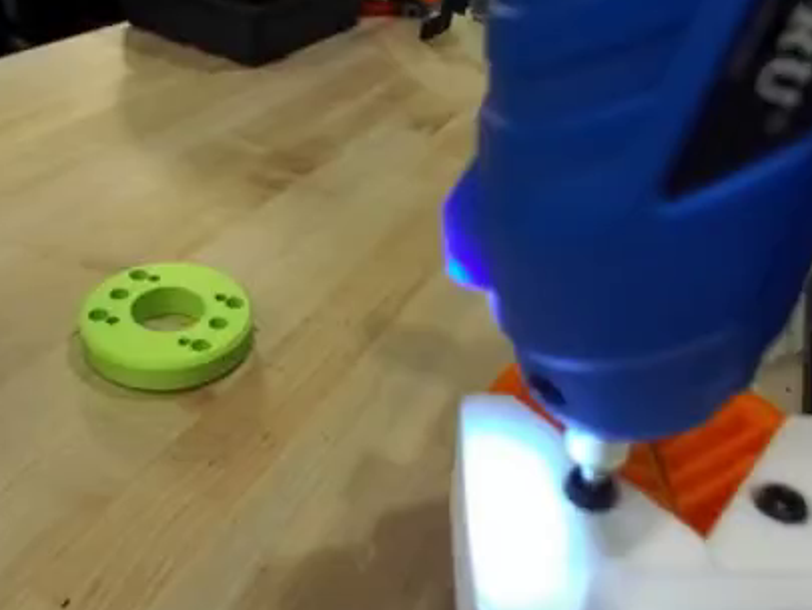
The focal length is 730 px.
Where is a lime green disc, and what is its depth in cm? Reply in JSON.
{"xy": [167, 326], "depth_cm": 40.6}
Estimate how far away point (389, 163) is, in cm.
61.2
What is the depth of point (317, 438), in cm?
36.5
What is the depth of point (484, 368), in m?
0.43
